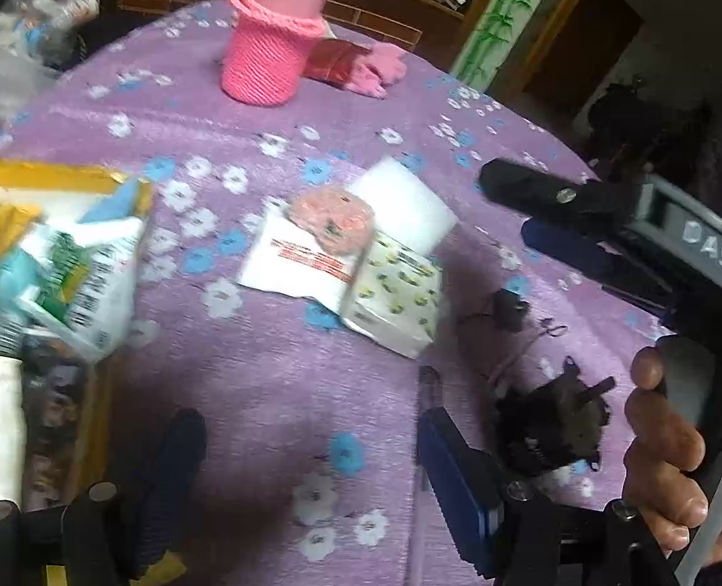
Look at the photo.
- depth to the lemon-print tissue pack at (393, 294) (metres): 0.23
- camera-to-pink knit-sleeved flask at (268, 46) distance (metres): 0.29
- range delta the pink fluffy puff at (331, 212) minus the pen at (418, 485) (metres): 0.05
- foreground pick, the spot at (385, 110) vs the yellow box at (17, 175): yellow box at (17, 175)
